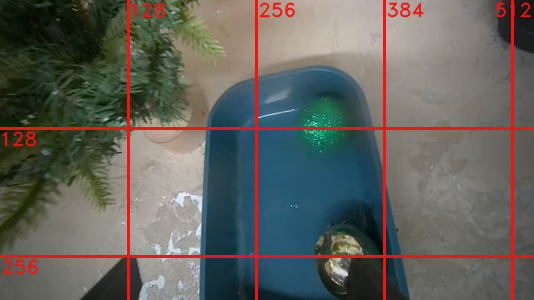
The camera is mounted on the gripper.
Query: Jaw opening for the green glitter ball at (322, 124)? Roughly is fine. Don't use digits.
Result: Two inches.
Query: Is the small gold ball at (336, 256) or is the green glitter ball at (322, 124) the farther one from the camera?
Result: The green glitter ball.
